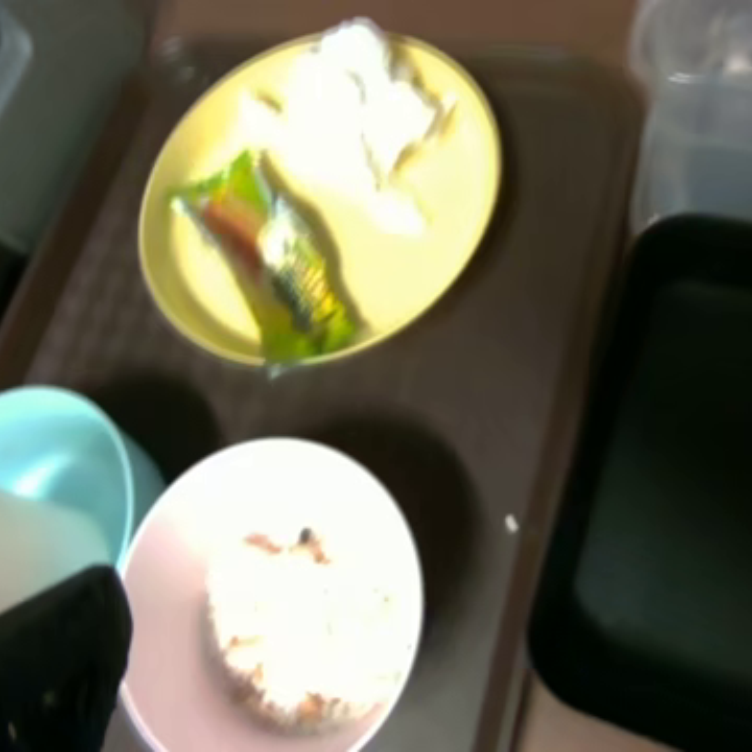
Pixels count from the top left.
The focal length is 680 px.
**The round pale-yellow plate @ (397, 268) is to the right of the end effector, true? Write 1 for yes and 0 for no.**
0

